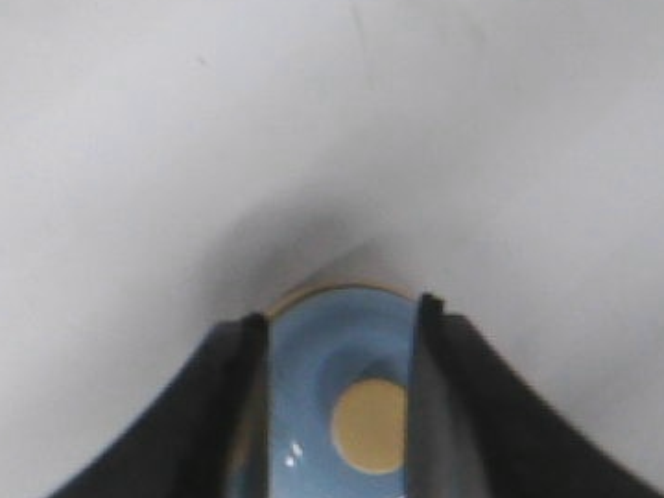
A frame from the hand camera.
(1) Who's closer to the camera, the spot at x=187, y=373 or the spot at x=498, y=198?
A: the spot at x=187, y=373 B: the spot at x=498, y=198
Solution: A
(2) So how far away from us is the spot at x=482, y=262 in this picture?
A: 528 mm B: 2366 mm C: 1118 mm D: 249 mm
Solution: D
(3) From this vantage point, how far off is the spot at x=480, y=216?
A: 115 mm B: 250 mm
Solution: B
